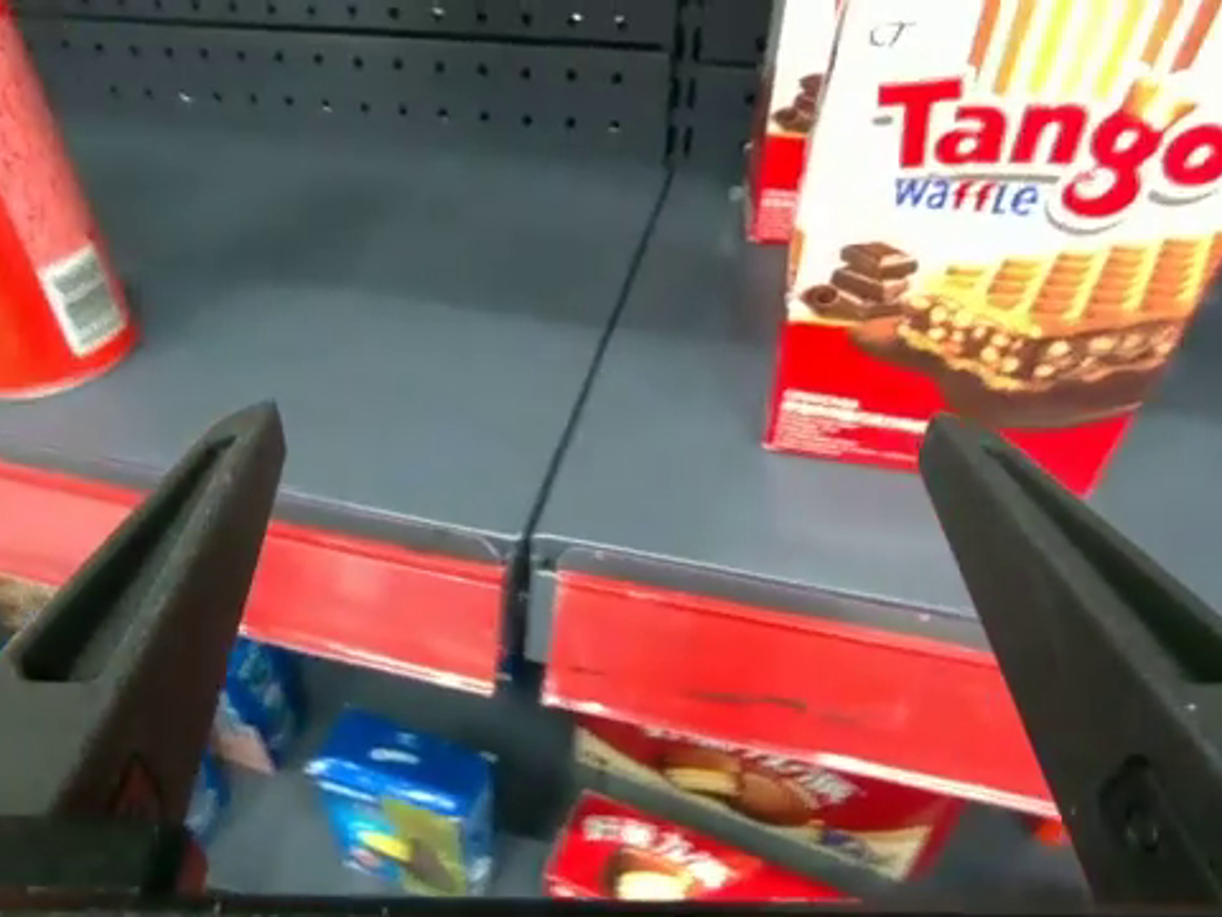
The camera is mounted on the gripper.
Asked which side of the barcode the red edge strip is on, which answer would be the truth, right or left?
Answer:
right
Someone behind the camera has a finger on the red edge strip. Should I tell them to slide it left or right to reach the barcode?
Answer:
left
If you rotated this photo by 180 degrees, would the red edge strip be the higher of the two, compared with the barcode?
Answer:
yes
Were the photo printed and hung upside down on a wall, which of the barcode or the red edge strip would be seen nearer the ceiling?
Answer:
the red edge strip
